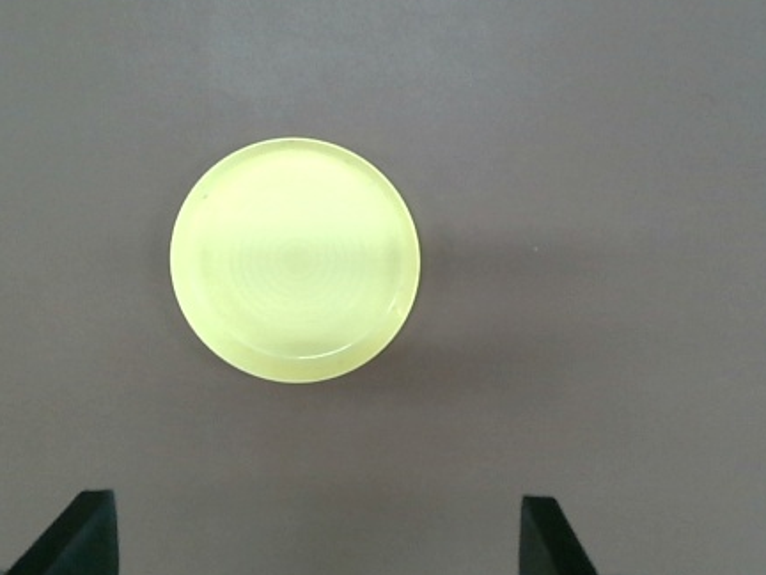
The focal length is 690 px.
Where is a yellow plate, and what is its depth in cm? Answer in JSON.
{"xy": [297, 258], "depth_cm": 52.3}
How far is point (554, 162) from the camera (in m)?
0.514
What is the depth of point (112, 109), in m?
0.504
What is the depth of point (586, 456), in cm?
55.8
